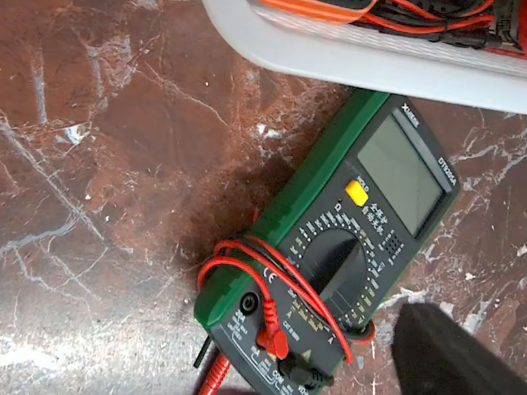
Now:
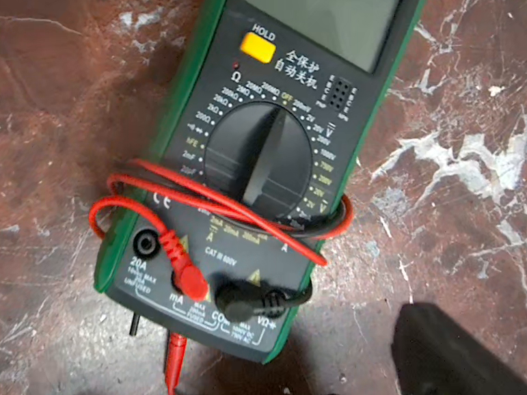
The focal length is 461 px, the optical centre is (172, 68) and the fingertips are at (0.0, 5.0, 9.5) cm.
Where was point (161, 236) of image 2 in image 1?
[264, 302]
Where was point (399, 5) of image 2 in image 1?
[441, 198]
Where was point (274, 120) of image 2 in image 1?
[352, 247]
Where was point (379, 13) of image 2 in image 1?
[429, 198]
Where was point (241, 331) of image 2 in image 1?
[286, 391]
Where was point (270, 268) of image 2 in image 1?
[317, 352]
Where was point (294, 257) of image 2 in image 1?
[333, 350]
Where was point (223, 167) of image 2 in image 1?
[310, 267]
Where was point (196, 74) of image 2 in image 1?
[314, 195]
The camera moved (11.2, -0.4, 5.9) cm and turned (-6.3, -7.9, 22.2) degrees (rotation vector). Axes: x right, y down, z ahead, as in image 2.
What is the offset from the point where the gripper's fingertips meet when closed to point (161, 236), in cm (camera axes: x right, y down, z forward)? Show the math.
Match in image 1: (264, 302)
Lens distortion: small
With the camera's turn undone = (264, 302) rotated by (6.3, 7.9, -22.2) degrees = (399, 189)
Parallax in x = 399 - 161 = 238 px
Pixels from centre = 399 - 172 = 227 px
Depth = (focal length * move right - pixels from centre * move ahead) / parallax = (461 * 11.2 - 227 * 5.9) / 238 = (5163.2 - 1339.3) / 238 = 3823.9 / 238 = 16.1 cm
Right of the camera ≈ -0.4 cm
Down from the camera ≈ 5.5 cm
Offset = (right, down, depth) - fingertips = (-0.4, 5.5, 16.1) - (0.0, 5.0, 9.5) = (-0.4, 0.5, 6.6) cm
Between the fingers? no
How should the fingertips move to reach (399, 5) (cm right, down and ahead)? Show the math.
Match in image 1: (441, 198)
Lens distortion: small
With the camera's turn undone = (441, 198) rotated by (6.3, 7.9, -22.2) degrees = (552, 24)
Parallax in x = 552 - 399 = 153 px
Pixels from centre = 552 - 172 = 380 px
Depth = (focal length * move right - pixels from centre * move ahead) / parallax = (461 * 11.2 - 380 * 5.9) / 153 = (5163.2 - 2242) / 153 = 2921.2 / 153 = 19.1 cm
Right of the camera = (x - centre x) * depth / focal length = (399 - 172) * 19.1 / 461 = 9.4 cm
Down from the camera = (y - centre y) * depth / focal length = (5 - 68) * 19.1 / 461 = -2.6 cm
Offset = (right, down, depth) - fingertips = (9.4, -2.6, 19.1) - (0.0, 5.0, 9.5) = (9.4, -7.6, 9.6) cm
Between the fingers? no
